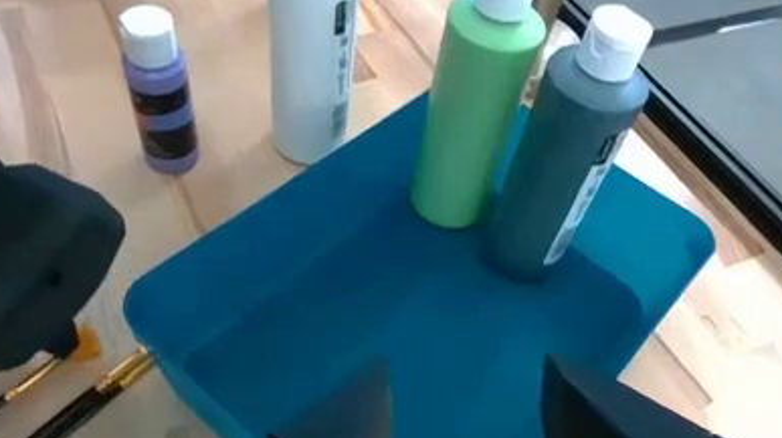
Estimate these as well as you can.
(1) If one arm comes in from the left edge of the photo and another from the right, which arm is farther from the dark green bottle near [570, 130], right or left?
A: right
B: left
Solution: B
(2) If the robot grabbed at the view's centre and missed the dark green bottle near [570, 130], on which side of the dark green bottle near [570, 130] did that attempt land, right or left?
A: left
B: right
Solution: A
